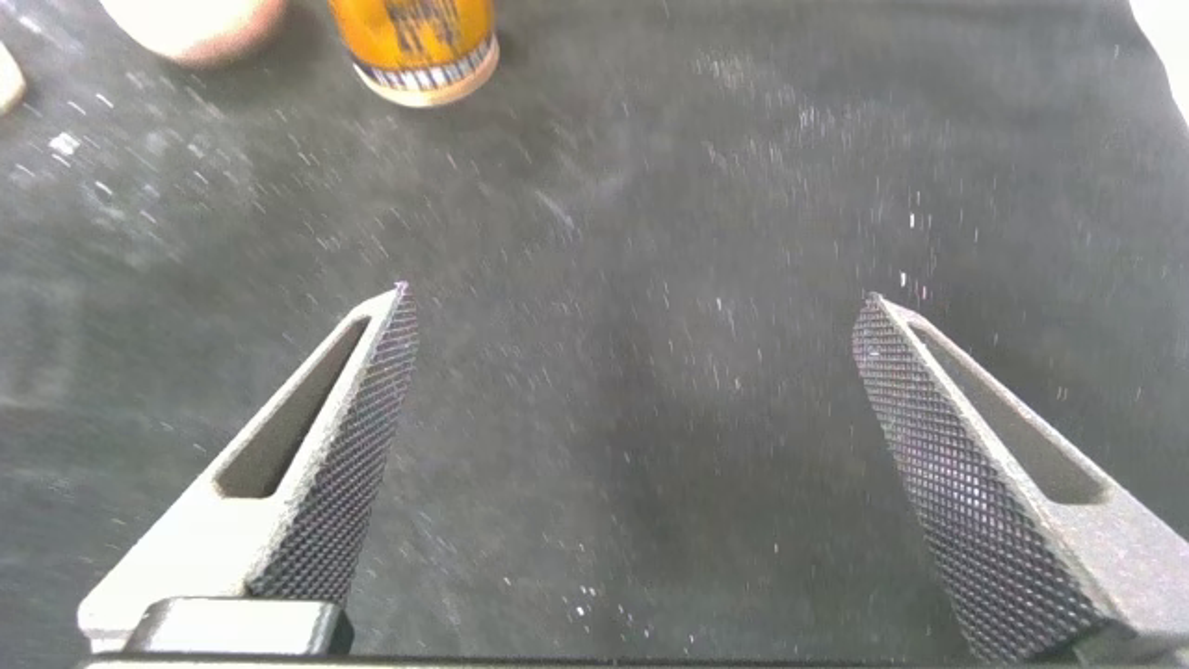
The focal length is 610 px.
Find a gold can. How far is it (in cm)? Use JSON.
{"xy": [413, 41], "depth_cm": 23.4}
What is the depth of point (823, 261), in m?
0.229
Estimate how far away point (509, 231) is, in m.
0.232
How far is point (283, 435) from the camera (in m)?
0.091
